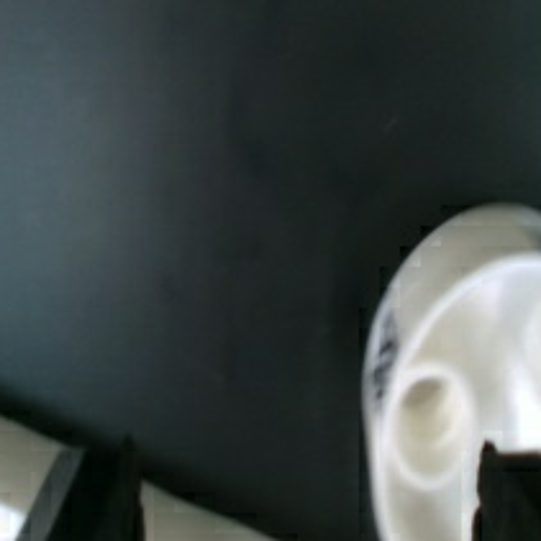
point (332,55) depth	15.3 centimetres
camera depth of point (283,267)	17.4 centimetres
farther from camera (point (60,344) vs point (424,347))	Point (60,344)
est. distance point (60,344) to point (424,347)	16.3 centimetres
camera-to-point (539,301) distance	15.0 centimetres
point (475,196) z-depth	15.8 centimetres
